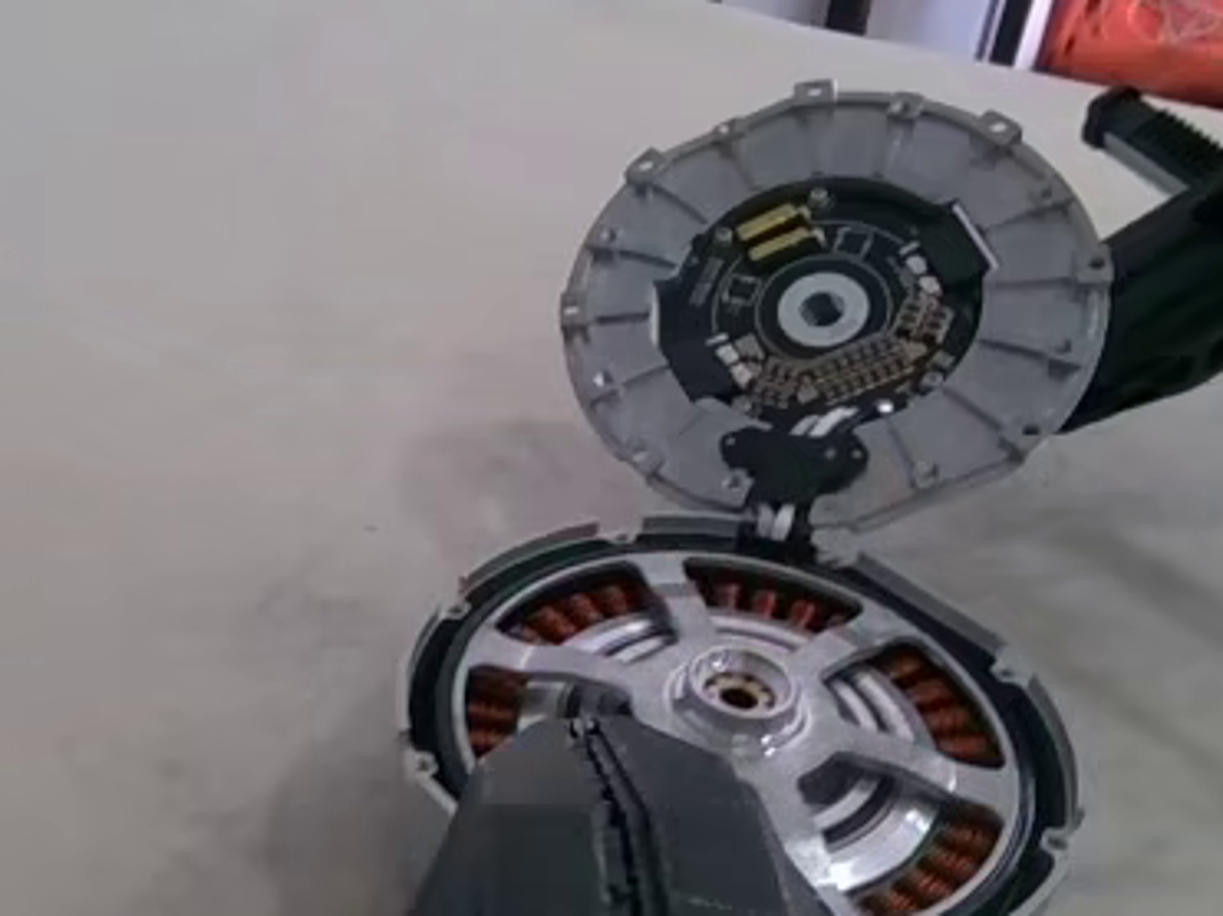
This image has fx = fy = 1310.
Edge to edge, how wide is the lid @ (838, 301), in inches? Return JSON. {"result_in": 3.5}
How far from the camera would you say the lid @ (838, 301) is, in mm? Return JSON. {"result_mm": 224}
